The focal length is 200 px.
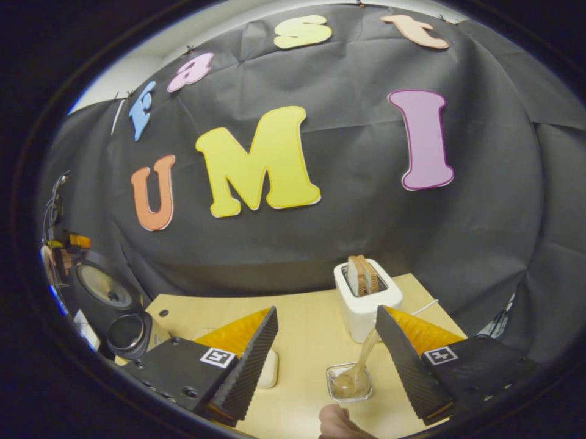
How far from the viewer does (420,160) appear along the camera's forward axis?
0.414 meters

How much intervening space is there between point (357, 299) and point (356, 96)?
0.538 metres

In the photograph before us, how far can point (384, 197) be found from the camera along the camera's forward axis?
47.0cm

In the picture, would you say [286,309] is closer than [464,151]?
No

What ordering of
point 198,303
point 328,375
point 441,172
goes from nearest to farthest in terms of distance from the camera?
point 328,375
point 441,172
point 198,303

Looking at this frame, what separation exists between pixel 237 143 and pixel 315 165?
221 millimetres

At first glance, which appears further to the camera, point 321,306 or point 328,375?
point 321,306

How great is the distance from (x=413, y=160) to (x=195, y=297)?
3.126ft

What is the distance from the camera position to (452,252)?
1.565ft

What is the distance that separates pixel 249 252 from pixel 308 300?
10.38 inches

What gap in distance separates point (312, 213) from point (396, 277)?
1.390 ft

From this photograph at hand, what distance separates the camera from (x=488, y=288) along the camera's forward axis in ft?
1.369

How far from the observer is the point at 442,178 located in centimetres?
41.9

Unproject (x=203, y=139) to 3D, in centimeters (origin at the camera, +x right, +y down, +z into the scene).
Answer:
(-27.2, -27.3, 51.3)

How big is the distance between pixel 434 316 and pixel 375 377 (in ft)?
0.891

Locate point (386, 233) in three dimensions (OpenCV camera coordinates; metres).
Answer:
(0.255, 0.041, 0.511)

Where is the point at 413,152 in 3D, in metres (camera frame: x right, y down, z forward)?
(0.289, -0.201, 0.411)

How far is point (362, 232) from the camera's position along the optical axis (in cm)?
51.0

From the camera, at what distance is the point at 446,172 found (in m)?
0.411

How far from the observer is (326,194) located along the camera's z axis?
488mm

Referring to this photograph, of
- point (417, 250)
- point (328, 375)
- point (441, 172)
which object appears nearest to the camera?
point (328, 375)

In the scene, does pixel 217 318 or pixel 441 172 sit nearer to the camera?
pixel 441 172

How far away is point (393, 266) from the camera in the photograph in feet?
1.853
